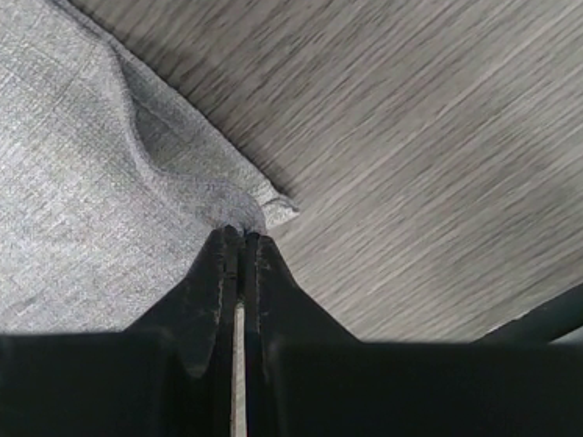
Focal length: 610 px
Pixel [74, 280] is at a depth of 0.194 meters.
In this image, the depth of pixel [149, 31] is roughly 0.139 meters.
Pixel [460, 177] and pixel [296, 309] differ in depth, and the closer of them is pixel [296, 309].
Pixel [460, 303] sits 0.204 meters from the camera.
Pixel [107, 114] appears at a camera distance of 0.152 meters.
